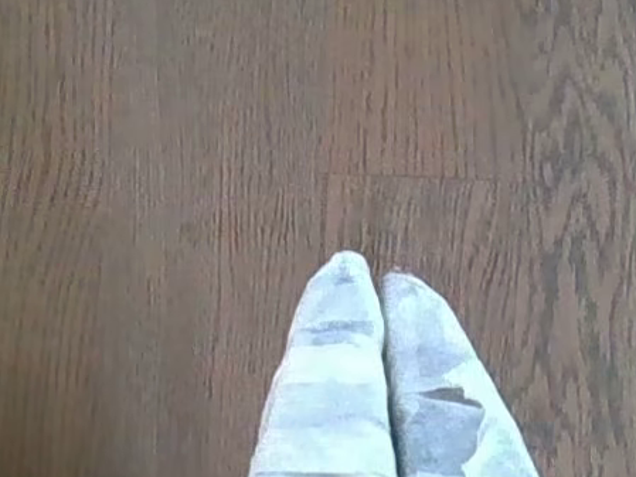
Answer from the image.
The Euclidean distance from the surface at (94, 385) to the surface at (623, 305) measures 325 mm.
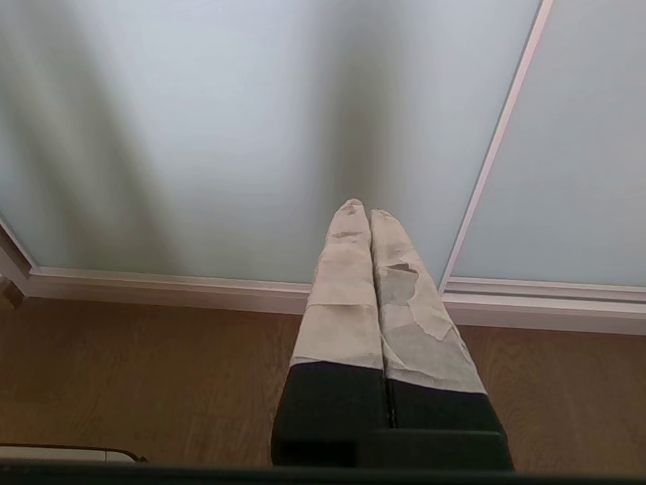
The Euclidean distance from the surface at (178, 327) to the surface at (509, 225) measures 620 mm.
